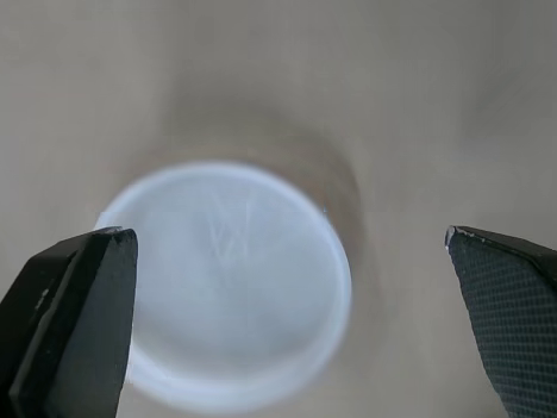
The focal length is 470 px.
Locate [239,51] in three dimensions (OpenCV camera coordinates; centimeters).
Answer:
(-0.9, -3.5, 10.2)

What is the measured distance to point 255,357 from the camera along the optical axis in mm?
124

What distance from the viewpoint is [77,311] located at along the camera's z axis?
0.064m

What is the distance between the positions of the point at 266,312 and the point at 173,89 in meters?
0.061

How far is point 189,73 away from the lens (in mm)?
104

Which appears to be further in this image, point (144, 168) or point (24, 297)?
point (144, 168)

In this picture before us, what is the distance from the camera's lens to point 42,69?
10.3cm

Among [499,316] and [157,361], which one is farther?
[157,361]

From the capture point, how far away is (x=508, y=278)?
0.264 feet

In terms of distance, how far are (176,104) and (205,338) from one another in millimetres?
61

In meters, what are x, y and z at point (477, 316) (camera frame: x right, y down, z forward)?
(0.039, 0.021, 0.092)

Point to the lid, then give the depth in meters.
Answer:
(224, 293), 0.120 meters

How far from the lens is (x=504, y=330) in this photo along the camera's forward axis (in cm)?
8.1

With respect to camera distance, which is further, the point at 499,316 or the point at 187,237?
the point at 187,237

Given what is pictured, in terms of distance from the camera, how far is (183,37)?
0.101m

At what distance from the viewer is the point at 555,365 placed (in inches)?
2.72

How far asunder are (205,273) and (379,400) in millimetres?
58

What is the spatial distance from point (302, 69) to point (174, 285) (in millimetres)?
63
